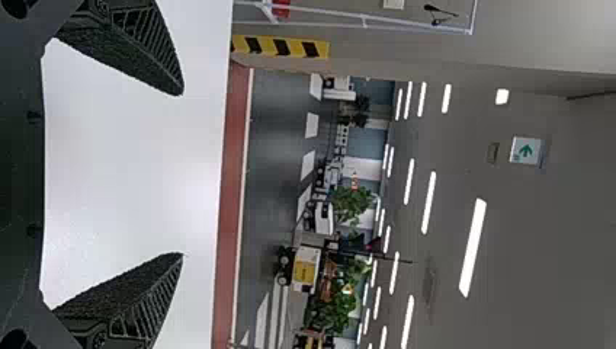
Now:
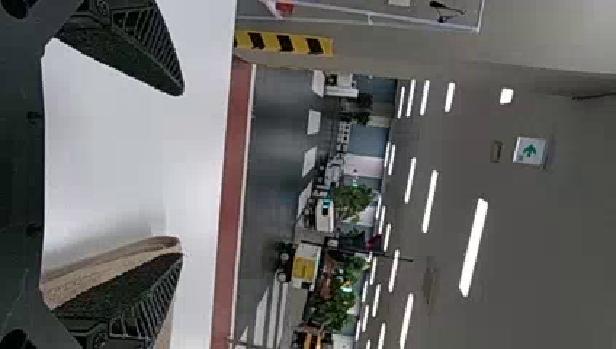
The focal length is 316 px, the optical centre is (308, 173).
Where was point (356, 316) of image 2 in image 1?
[357, 319]
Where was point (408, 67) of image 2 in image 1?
[405, 69]
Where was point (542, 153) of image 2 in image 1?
[538, 153]
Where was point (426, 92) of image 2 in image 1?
[423, 94]
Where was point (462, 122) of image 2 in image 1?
[459, 123]
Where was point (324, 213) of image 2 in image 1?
[324, 215]
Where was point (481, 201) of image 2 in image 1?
[480, 201]
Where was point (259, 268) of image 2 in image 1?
[259, 272]
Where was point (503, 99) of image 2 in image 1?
[499, 100]
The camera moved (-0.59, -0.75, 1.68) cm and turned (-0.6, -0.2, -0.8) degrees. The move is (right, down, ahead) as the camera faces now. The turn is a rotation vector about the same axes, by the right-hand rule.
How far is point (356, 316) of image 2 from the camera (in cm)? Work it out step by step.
Match in image 1: (357, 319)
Lens distortion: small
Without the rotation = (357, 319) rotated by (0.6, 0.2, 0.8) degrees = (356, 316)
Parallax in x = 356 - 356 = 0 px, too small to triangulate
Depth ≈ 1157.3 cm
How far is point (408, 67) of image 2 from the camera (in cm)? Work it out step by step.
Match in image 1: (405, 69)
Lens distortion: small
Without the rotation = (405, 69) rotated by (0.6, 0.2, 0.8) degrees = (408, 67)
Parallax in x = 408 - 408 = 0 px, too small to triangulate
Depth ≈ 217.9 cm
